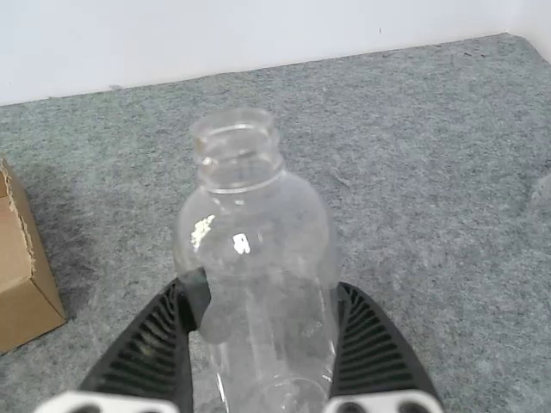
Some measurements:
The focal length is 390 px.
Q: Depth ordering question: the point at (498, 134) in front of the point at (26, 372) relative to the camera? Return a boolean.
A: false
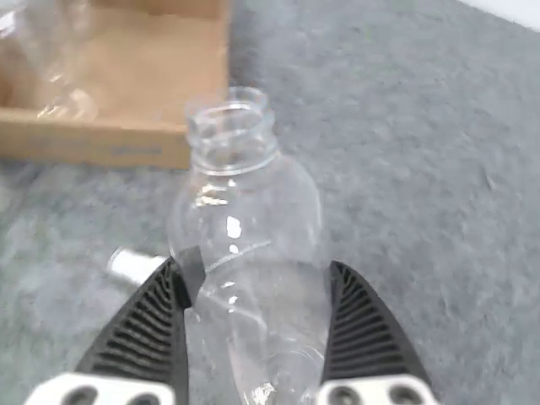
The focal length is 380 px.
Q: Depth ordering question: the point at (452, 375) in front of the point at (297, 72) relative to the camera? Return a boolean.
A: true
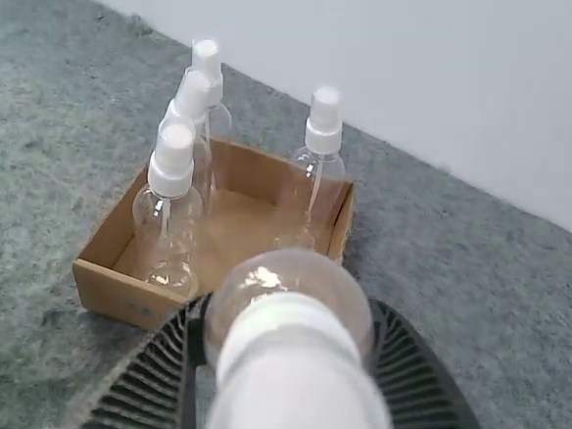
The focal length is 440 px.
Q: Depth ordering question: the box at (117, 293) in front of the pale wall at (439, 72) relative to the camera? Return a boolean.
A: true
